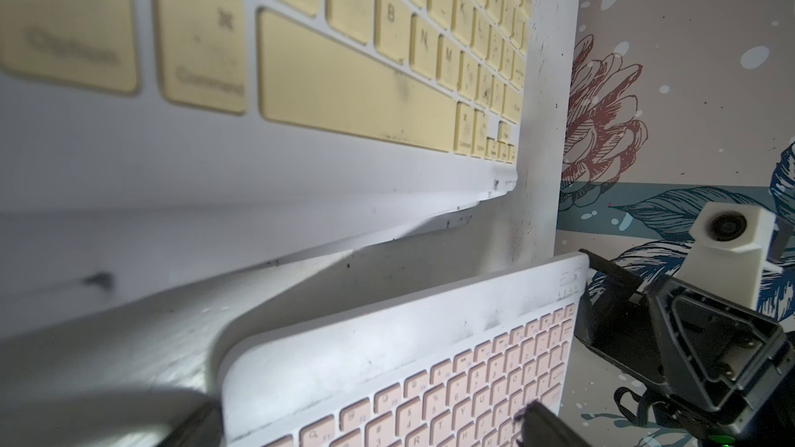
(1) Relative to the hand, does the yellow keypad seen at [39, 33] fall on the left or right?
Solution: Left
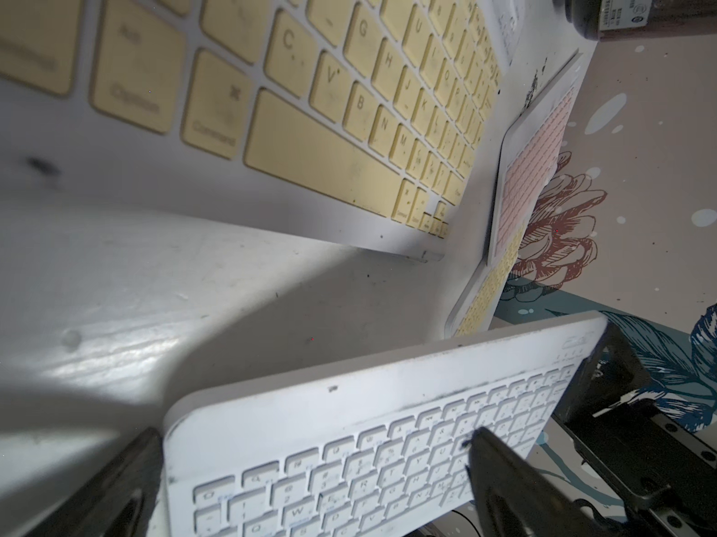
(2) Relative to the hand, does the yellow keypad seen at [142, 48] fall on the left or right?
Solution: Left
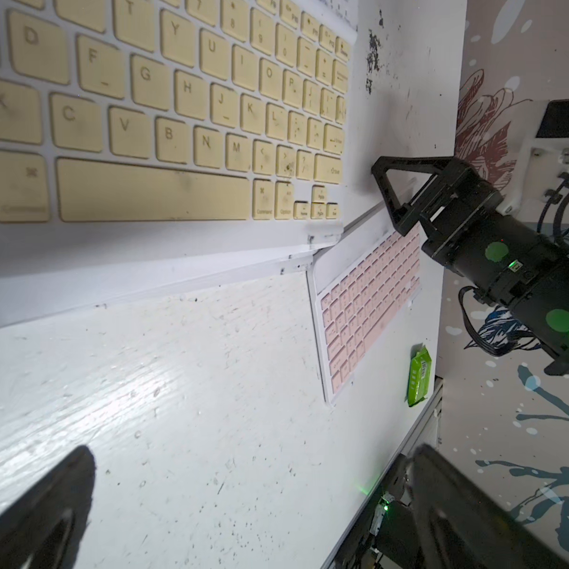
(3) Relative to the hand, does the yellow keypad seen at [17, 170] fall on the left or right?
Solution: Left
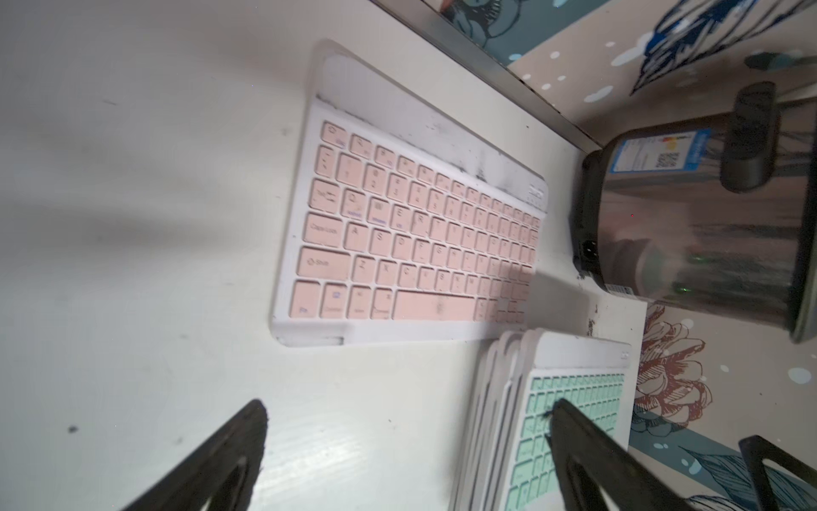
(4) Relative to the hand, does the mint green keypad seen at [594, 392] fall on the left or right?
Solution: Right
